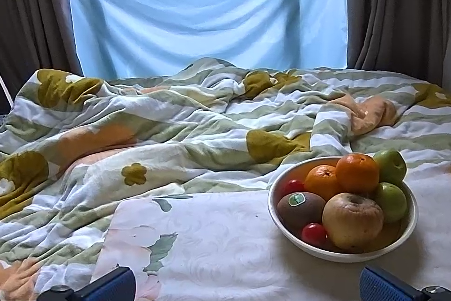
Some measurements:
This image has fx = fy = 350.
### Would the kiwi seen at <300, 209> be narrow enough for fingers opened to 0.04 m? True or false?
false

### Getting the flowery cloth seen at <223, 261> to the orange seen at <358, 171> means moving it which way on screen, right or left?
right

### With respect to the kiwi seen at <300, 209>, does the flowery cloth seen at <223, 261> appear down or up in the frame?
down

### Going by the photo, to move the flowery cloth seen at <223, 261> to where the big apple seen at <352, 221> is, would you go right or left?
right

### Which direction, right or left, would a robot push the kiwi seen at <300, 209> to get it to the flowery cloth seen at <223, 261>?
left

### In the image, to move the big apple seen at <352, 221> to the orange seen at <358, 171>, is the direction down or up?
up

